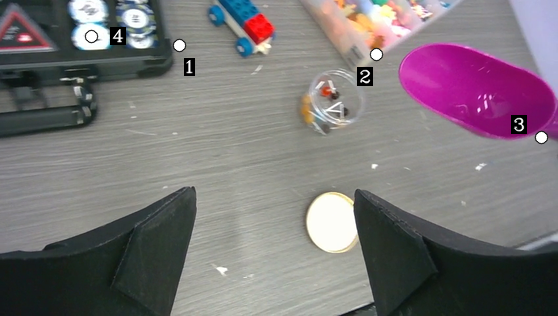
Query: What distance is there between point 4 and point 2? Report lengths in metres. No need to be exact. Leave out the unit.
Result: 0.39
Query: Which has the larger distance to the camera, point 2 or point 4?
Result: point 2
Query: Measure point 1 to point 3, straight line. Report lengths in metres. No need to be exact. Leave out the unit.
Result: 0.73
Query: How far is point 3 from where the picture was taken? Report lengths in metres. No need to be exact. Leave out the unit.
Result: 0.59
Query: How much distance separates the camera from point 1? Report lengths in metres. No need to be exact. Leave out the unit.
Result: 0.41
